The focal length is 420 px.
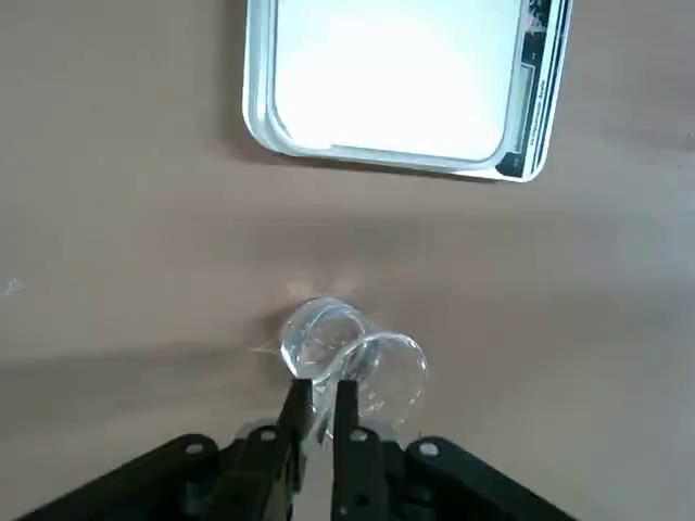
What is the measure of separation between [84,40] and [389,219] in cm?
17.6

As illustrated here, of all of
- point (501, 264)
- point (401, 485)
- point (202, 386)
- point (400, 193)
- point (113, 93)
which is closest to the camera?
point (401, 485)

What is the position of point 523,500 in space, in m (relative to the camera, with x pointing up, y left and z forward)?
(-0.047, -0.035, 0.084)

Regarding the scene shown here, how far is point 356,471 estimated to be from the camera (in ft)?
0.29

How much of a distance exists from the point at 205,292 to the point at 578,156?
28.9 centimetres

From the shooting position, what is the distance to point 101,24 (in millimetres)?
183

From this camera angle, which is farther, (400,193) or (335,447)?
(400,193)

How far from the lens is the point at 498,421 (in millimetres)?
347

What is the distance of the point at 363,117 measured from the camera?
8.11 inches

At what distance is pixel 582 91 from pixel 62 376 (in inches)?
14.93

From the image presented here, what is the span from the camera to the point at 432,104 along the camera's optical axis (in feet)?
0.72

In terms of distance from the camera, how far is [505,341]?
330 millimetres

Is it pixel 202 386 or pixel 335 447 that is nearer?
pixel 335 447

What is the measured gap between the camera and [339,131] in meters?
0.20

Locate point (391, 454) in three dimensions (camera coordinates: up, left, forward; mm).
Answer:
(-48, -11, 108)

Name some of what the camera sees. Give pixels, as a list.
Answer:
- beaker (353, 359)

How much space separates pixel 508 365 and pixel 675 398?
0.28m

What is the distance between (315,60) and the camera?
0.19 meters
